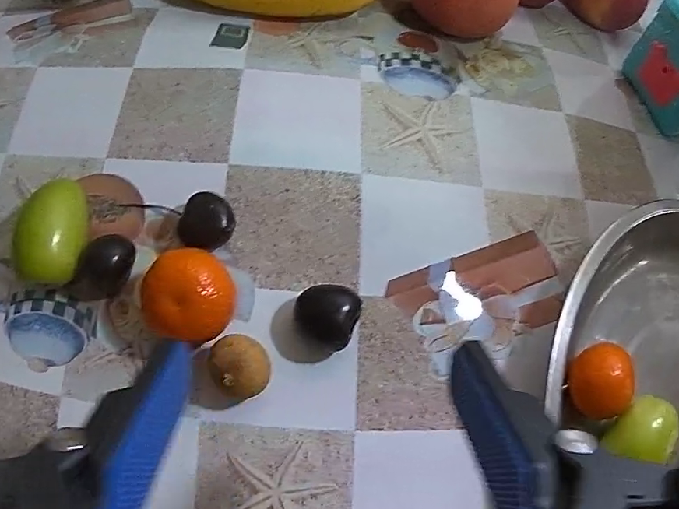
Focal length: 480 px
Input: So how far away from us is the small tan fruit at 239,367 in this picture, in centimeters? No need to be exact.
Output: 18 centimeters.
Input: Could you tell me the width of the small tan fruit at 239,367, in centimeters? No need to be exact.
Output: 3 centimeters.
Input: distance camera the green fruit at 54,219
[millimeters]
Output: 189 millimeters.
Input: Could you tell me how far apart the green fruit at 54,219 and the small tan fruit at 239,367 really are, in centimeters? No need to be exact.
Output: 10 centimeters.
